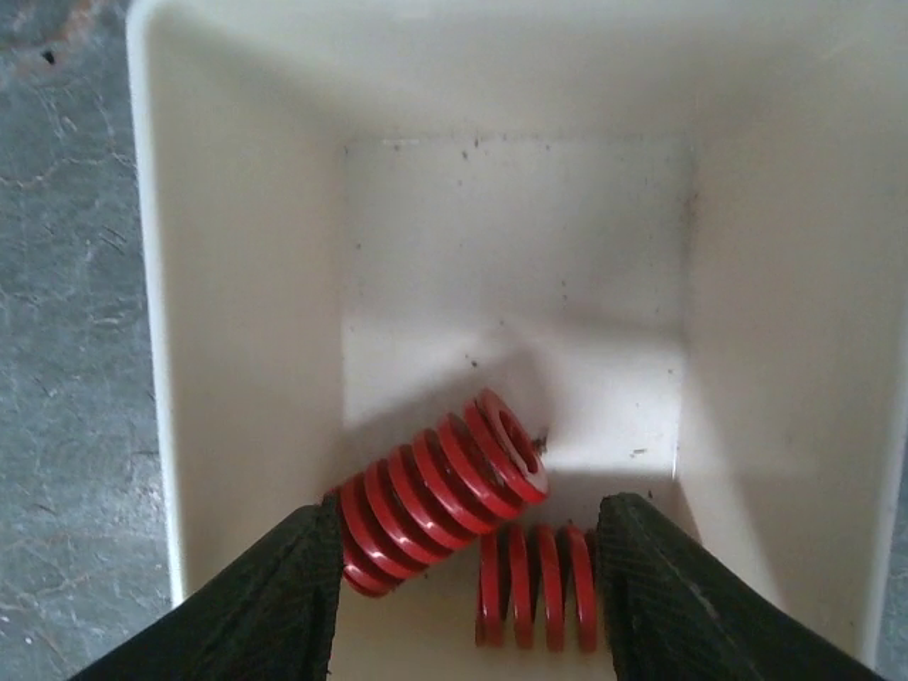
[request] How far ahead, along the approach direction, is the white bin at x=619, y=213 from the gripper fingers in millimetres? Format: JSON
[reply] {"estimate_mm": 68}
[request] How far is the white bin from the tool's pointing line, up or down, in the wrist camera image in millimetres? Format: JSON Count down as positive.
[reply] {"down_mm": -38}
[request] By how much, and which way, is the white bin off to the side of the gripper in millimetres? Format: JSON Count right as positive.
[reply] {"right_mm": 40}
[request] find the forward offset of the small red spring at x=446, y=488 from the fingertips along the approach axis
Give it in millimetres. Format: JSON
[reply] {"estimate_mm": 24}
